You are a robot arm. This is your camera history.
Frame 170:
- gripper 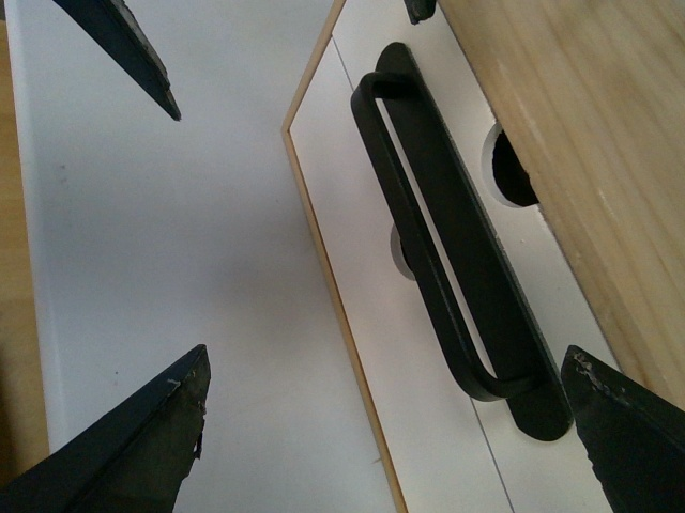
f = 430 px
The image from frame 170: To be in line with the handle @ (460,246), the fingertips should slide 48 mm right.
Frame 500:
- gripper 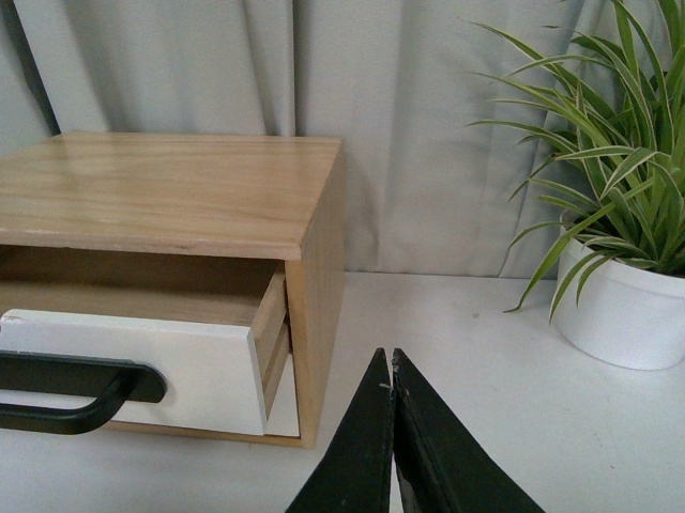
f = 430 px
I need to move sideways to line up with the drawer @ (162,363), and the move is 108 mm left.
